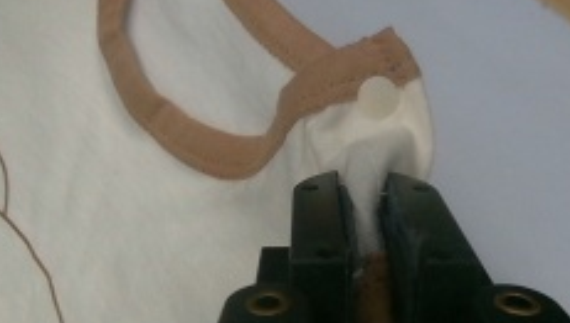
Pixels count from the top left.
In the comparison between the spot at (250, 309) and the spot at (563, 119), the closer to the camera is the spot at (250, 309).
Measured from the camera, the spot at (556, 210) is 24.5 centimetres away.
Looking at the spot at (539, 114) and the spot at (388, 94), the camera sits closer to the spot at (388, 94).
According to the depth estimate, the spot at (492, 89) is 28.7 centimetres from the camera.
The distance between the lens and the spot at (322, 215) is 8.8 centimetres.
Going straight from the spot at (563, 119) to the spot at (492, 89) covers 4.0 centimetres.
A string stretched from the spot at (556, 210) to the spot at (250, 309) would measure 22.0 centimetres.
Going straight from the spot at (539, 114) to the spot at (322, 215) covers 23.2 centimetres.
